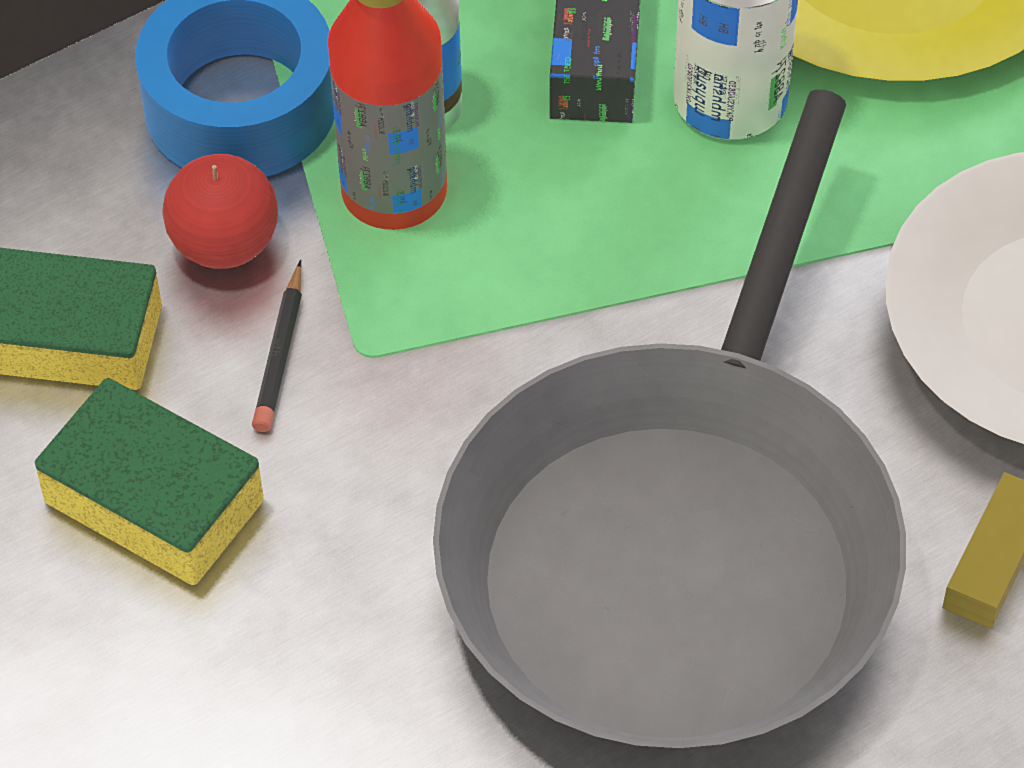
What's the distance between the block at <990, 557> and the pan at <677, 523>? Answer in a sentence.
Going straight from the block at <990, 557> to the pan at <677, 523> covers 0.16 m.
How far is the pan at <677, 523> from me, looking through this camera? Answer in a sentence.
In this image, the depth of the pan at <677, 523> is roughly 1.61 m.
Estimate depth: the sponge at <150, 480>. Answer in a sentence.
The picture puts the sponge at <150, 480> at a depth of 1.59 m.
